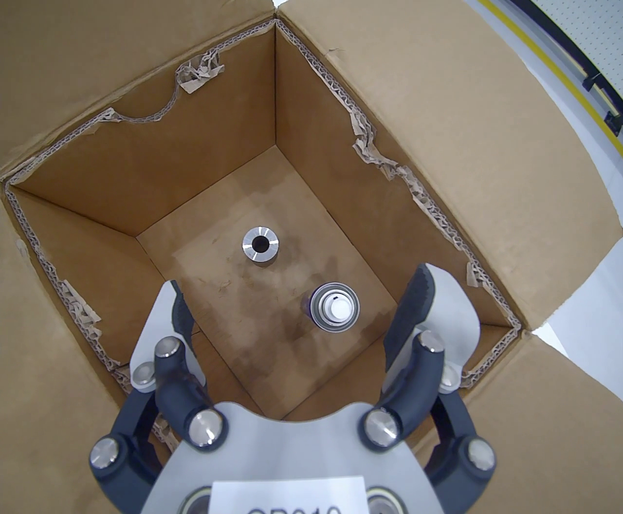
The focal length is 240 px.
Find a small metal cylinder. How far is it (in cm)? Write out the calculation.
Position in the image: (260, 243)
Edge pixels: (247, 231), (275, 259)
Apparent span = sqrt((275 - 247)**2 + (259 - 231)**2) = 40 px
Actual span ~ 4.2 cm
Distance = focal length * actual span / apparent span = 240 * 4.2 / 40 = 25.2 cm
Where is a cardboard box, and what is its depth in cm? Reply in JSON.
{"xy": [135, 181], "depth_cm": 21.2}
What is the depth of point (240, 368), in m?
0.279
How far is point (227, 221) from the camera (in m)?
0.298
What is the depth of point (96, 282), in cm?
17.4
